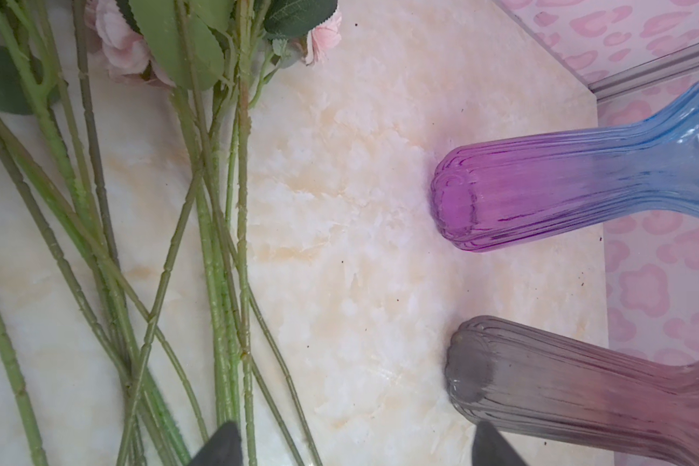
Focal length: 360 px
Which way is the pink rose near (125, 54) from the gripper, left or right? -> The pink rose near (125, 54)? left.
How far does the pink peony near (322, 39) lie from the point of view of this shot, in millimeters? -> Estimated at 252 mm.
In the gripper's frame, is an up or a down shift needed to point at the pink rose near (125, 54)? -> The gripper should go up.
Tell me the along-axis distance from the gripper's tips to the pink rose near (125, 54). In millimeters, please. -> Around 156 mm to go.
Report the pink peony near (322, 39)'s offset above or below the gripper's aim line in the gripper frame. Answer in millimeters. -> Go 89 mm up.
